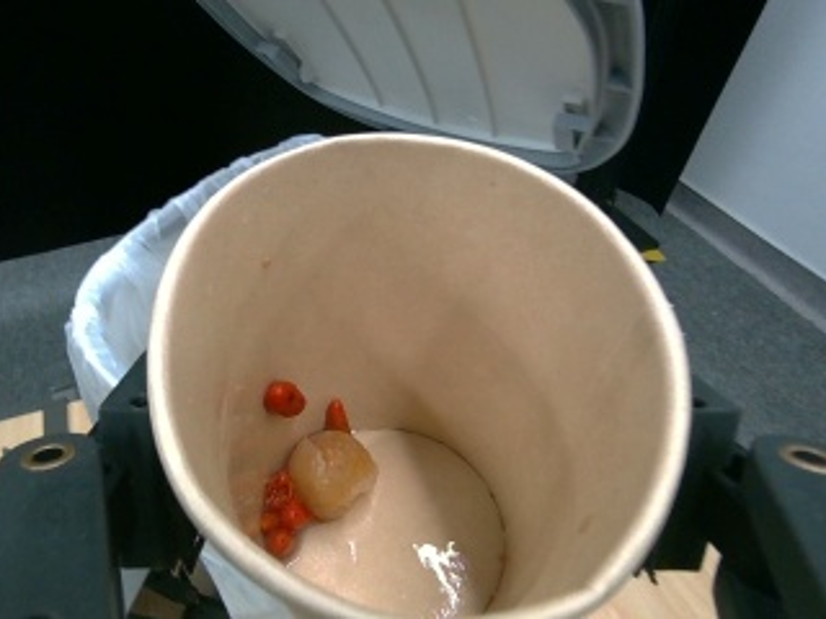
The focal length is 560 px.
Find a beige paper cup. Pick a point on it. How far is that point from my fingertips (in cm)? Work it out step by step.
Where the fingertips would meet: at (385, 342), depth ≈ 11.2 cm
Beige paper cup: at (398, 274), depth ≈ 12.3 cm
Ahead = object depth − fingertip depth = 12.3 − 11.2 = 1.1 cm
Right of the fingertips ≈ 0.4 cm
Down from the fingertips ≈ -1.4 cm
Distance = √(ahead² + right² + down²) = √(1.1² + 0.4² + (-1.4)²) = 1.8 cm
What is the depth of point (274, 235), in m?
0.096
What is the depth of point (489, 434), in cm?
13.8
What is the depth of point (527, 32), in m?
0.189
